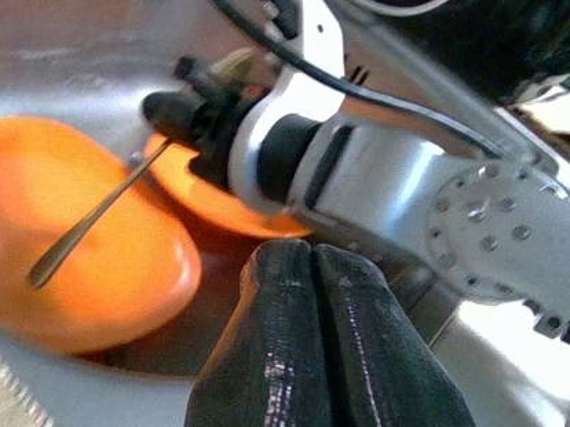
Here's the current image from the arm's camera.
How much greater is the camera distance to the metal spoon at (x=91, y=218) than to pixel (x=331, y=59), in centimetres?
Answer:
13.4 centimeters
how far behind pixel (x=461, y=418), depth-wise, is pixel (x=448, y=189), in centimetres?
Answer:
16.6 centimeters
Find the distance between pixel (x=383, y=194) and the camera. (in centimetres)
Answer:
23.7 centimeters
Pixel (x=46, y=171) closer than 64 centimeters to the lens?
Answer:
Yep
How far apart are pixel (x=331, y=59) and the metal spoon at (x=91, y=218) in real space, point to point, in centimetres?
Answer:
23.7 centimeters
